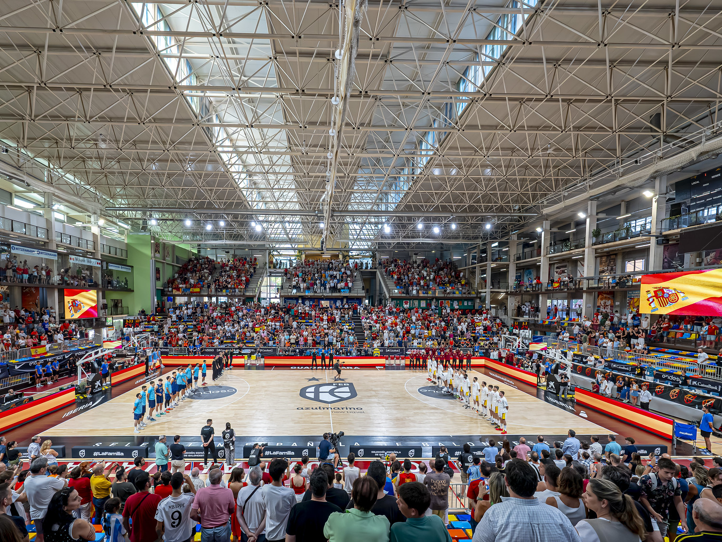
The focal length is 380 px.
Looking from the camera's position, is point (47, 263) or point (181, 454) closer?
point (181, 454)

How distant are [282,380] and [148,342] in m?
13.0

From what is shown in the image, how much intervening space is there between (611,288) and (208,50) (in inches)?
1070

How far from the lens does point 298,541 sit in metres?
3.33

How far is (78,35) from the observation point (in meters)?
12.6

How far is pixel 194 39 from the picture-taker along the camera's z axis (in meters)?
15.2

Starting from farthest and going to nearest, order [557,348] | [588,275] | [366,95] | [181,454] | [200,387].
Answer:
[588,275]
[557,348]
[200,387]
[366,95]
[181,454]

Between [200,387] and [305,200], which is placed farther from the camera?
[305,200]

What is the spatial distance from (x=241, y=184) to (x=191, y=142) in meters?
9.61

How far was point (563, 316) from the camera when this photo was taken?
3311cm

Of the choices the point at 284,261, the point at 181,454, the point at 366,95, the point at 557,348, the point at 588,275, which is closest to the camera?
the point at 181,454

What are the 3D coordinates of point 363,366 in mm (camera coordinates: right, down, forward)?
(25, 6395, 25755)

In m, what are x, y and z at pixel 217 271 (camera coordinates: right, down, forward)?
(-16.92, 0.02, 43.49)

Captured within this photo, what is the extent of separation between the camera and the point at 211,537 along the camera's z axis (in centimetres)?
456

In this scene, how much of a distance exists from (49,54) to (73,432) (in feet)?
44.7

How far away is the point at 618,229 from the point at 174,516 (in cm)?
3167

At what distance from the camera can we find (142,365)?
74.7ft

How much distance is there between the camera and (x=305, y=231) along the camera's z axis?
38.9 m

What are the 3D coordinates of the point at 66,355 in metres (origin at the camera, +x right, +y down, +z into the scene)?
(-16.37, 4.68, 19.90)

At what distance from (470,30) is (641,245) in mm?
18237

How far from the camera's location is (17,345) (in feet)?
60.7

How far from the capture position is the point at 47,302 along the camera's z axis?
82.1ft

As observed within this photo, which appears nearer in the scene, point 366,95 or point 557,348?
point 366,95
